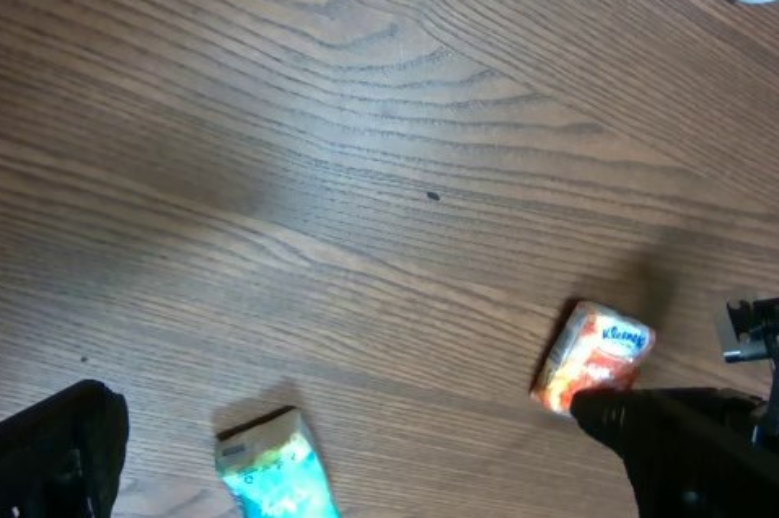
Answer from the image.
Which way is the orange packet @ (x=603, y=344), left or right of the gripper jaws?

Right

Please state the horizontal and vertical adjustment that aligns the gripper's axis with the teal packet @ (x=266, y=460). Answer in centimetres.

5.4 cm left and 16.2 cm down

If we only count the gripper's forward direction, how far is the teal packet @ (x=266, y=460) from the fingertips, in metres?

Approx. 0.125 m

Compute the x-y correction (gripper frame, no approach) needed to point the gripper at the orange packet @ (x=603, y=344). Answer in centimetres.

14.6 cm right and 13.7 cm down

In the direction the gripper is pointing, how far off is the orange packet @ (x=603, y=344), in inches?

Approx. 7.5 in

